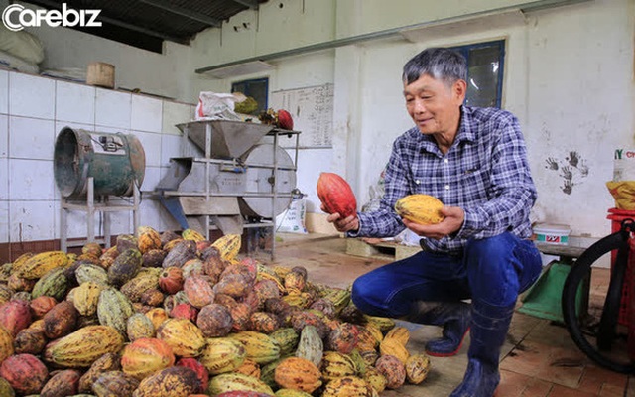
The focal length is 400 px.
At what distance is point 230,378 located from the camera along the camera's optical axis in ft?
4.34

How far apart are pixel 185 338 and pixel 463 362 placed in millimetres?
1412

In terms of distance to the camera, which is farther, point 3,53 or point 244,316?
point 3,53

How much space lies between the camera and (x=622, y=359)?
7.12 ft

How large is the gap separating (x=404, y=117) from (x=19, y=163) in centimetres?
496

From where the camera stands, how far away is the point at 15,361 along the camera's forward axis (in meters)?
1.32

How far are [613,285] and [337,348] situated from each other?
5.44 feet

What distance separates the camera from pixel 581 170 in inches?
191

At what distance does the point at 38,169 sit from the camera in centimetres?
388

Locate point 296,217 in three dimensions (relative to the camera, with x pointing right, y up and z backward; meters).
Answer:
(-0.38, -0.35, -7.24)

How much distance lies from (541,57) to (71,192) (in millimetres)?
5588

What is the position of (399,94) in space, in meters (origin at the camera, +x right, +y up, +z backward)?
(1.29, 1.64, -6.39)

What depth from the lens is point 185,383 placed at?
1187 mm

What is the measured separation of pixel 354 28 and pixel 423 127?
5.34 metres

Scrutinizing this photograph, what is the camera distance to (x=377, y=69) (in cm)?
662

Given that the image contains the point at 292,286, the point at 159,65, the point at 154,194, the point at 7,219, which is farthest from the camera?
the point at 159,65

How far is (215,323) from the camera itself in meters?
1.48

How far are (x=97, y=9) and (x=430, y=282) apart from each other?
8725mm

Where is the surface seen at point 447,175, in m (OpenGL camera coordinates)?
(0.61, 0.11, -1.88)

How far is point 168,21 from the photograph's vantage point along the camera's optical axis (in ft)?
28.3

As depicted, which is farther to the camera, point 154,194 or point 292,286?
point 154,194

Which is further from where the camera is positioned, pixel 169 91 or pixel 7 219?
pixel 169 91

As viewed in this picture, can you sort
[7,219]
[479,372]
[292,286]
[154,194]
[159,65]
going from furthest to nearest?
[159,65], [154,194], [7,219], [292,286], [479,372]
